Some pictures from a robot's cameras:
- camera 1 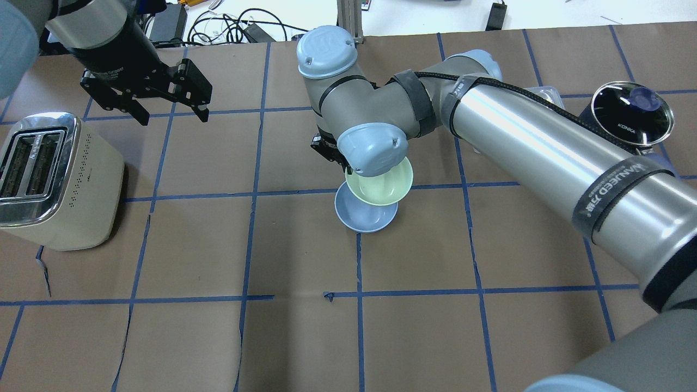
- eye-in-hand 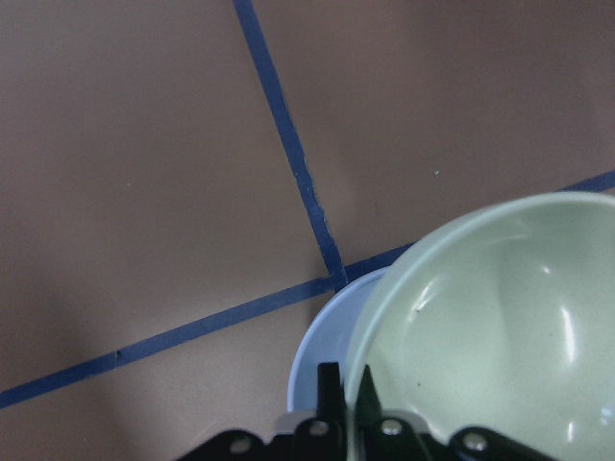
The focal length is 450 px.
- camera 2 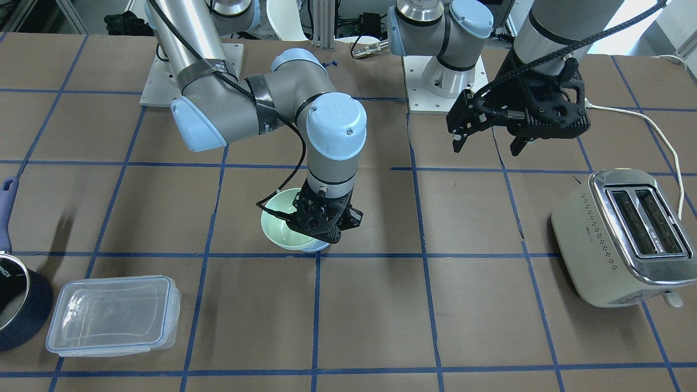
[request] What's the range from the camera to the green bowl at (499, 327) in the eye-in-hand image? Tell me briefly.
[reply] Looks like 17.2 cm.
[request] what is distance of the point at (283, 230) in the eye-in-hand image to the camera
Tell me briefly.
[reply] Around 25.9 cm.
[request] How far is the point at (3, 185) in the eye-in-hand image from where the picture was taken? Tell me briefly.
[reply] Roughly 25.0 cm from the viewpoint.
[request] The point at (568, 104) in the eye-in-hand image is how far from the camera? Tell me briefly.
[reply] Estimated at 25.8 cm.
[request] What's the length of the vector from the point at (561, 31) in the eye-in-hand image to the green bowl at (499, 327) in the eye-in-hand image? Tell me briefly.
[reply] About 18.5 cm, straight-line.
